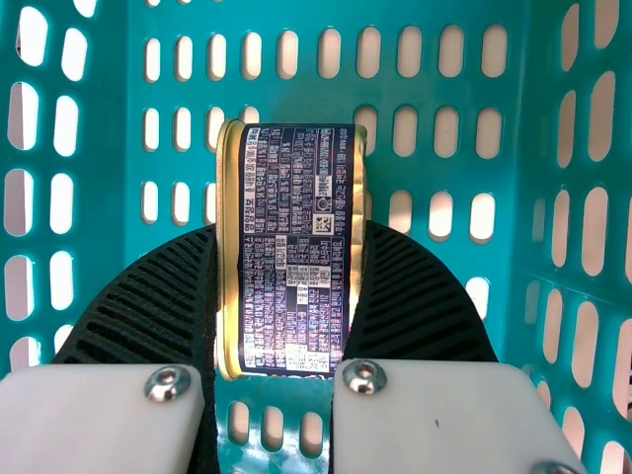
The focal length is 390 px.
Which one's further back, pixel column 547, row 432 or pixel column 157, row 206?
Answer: That would be pixel column 157, row 206.
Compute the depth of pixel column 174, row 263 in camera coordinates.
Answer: Around 0.112 m.
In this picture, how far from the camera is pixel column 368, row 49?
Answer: About 0.173 m.
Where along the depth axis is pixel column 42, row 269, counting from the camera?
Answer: It's roughly 0.159 m from the lens.
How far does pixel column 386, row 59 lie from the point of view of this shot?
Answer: Maybe 0.173 m.
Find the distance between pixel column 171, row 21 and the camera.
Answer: 0.185 m, roughly.
